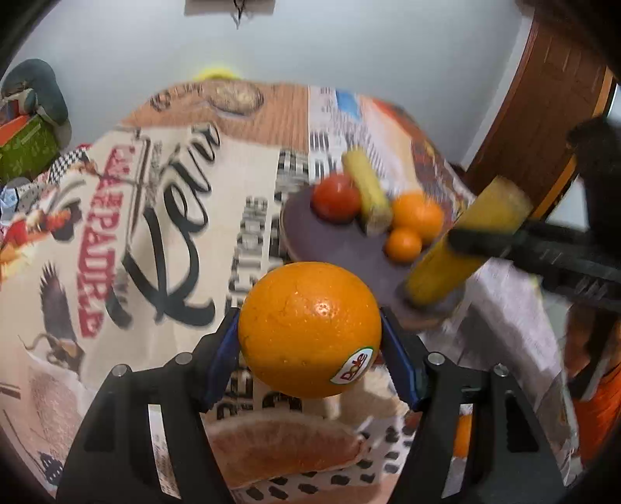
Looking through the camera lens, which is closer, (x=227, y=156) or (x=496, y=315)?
(x=496, y=315)

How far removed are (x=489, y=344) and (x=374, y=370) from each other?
0.142 m

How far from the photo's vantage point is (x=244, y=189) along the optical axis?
0.248m

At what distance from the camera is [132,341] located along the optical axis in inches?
4.64

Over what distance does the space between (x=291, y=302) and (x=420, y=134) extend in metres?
0.526

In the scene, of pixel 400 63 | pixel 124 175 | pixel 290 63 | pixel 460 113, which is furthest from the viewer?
pixel 460 113

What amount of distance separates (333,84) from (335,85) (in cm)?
1.1

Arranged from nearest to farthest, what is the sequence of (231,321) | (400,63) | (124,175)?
1. (231,321)
2. (124,175)
3. (400,63)

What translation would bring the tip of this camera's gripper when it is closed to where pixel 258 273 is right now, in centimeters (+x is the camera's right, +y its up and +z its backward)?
(-4.1, 1.6, -5.3)

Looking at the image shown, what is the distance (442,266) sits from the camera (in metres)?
0.143

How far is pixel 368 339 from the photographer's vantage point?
9.1 cm

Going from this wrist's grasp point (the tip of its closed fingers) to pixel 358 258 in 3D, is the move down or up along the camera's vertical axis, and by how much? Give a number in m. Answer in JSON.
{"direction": "up", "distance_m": 0.027}

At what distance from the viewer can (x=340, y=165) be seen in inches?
12.60

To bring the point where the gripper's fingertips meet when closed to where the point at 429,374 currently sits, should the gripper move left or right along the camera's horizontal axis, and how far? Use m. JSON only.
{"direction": "right", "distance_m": 0.042}

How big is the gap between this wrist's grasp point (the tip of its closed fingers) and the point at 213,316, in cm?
7.3

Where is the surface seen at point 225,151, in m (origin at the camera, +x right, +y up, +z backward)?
(-0.112, 0.129, -0.280)

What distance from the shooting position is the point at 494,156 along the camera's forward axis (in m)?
1.477

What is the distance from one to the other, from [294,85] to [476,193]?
6.593 feet

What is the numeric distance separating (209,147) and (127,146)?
0.421 ft

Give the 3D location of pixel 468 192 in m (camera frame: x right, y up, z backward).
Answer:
(0.309, 0.112, -0.386)

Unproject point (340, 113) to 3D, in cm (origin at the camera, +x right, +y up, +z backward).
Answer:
(5.7, 26.9, -41.4)

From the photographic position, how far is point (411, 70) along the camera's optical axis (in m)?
1.052

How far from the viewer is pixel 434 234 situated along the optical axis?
0.224 metres

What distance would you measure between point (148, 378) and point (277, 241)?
15.8cm

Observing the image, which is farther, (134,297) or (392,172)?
(392,172)

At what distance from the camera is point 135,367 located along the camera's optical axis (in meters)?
0.110

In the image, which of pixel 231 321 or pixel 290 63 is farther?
pixel 290 63
